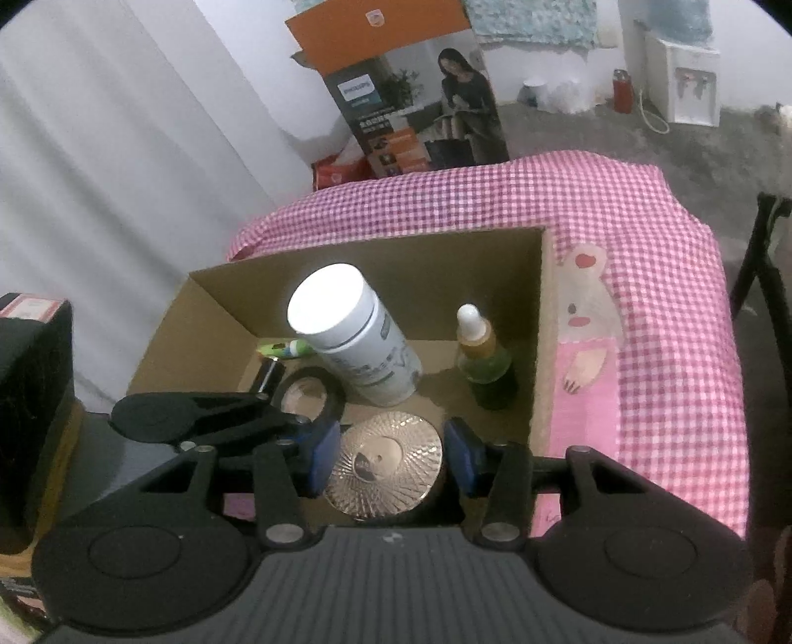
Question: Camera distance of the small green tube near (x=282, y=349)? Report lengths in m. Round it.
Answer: 0.33 m

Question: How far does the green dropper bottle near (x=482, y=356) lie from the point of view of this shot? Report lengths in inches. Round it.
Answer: 8 in

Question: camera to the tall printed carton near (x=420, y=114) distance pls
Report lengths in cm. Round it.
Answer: 89 cm

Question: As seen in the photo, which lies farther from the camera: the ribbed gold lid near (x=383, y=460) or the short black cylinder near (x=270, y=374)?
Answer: The short black cylinder

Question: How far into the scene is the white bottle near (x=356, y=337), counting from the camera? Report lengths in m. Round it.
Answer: 0.21 m

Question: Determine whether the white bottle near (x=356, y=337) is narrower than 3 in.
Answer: Yes

